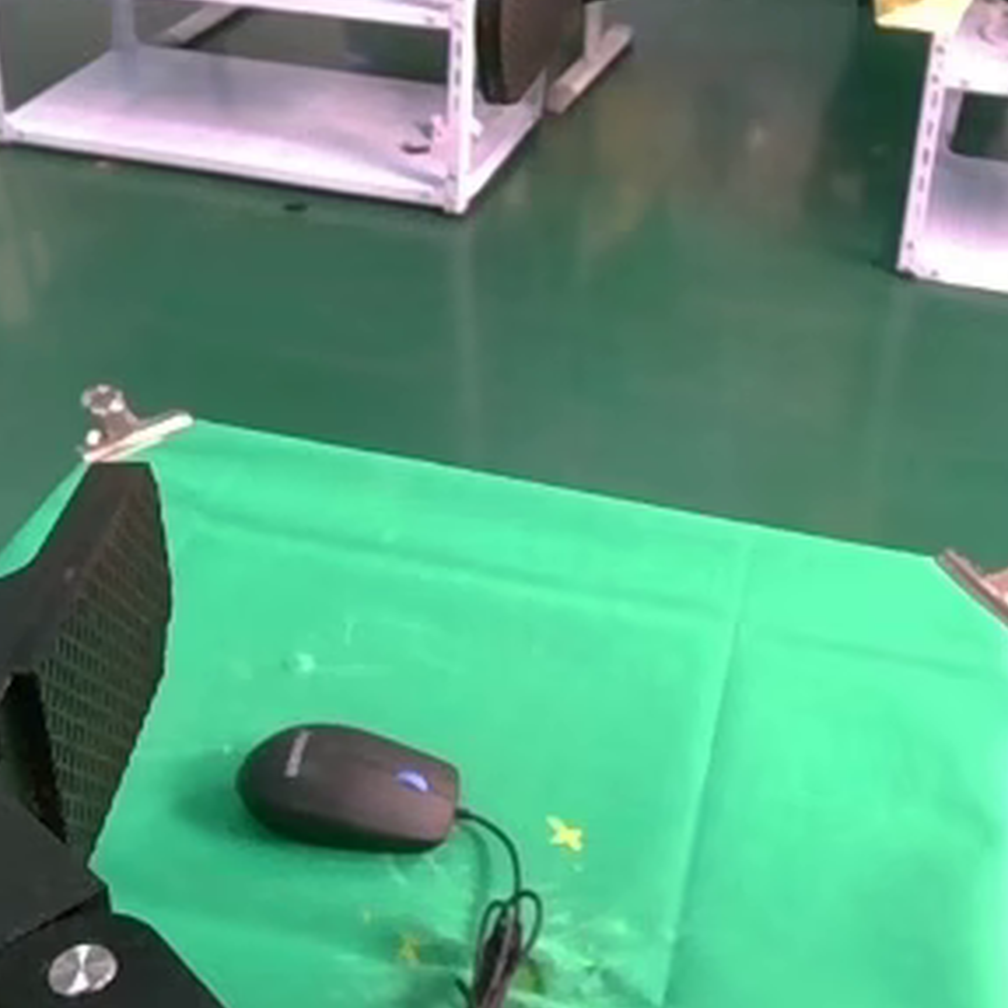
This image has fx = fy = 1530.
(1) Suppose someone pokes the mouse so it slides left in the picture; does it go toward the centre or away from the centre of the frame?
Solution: away from the centre
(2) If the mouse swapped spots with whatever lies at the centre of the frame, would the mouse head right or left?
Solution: right
